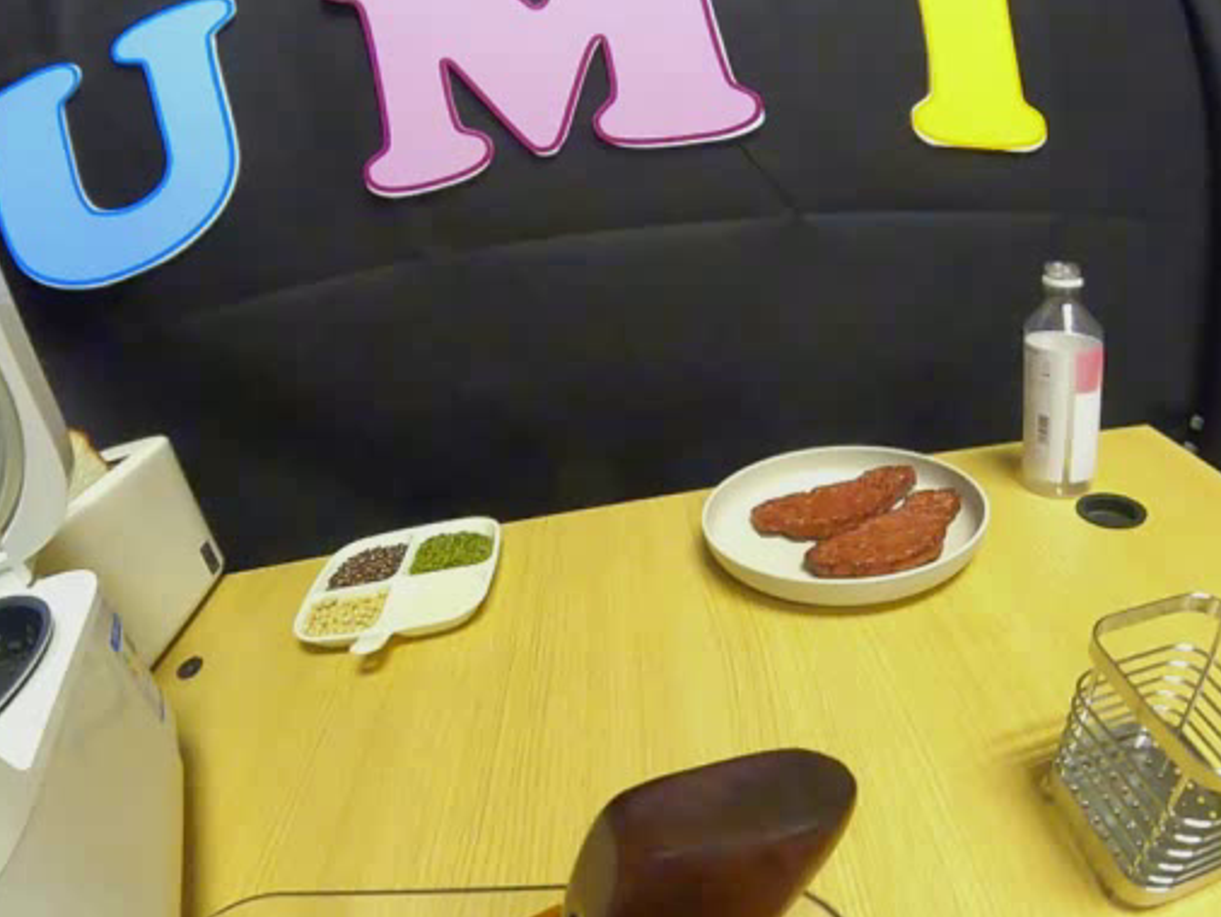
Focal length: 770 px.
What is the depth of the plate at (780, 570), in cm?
56.1
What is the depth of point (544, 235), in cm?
62.2
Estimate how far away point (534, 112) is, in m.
0.555
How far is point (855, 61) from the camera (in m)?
0.544
